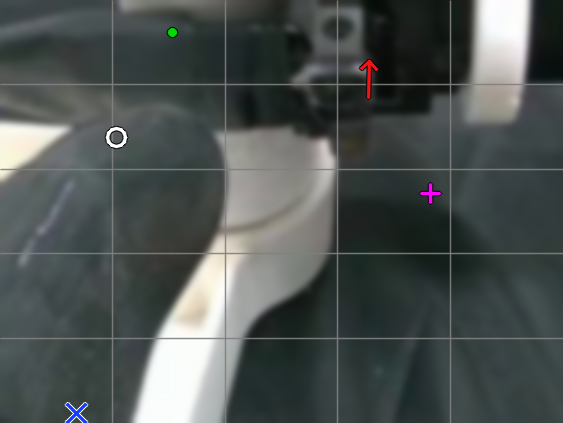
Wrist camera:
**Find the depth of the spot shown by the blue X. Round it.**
7 centimeters

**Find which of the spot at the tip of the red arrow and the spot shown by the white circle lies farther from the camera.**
the spot at the tip of the red arrow

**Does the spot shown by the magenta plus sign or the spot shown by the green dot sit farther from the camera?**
the spot shown by the magenta plus sign

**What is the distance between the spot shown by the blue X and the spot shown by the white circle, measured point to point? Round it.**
3 centimeters

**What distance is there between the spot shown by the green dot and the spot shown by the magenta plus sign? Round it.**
14 centimeters

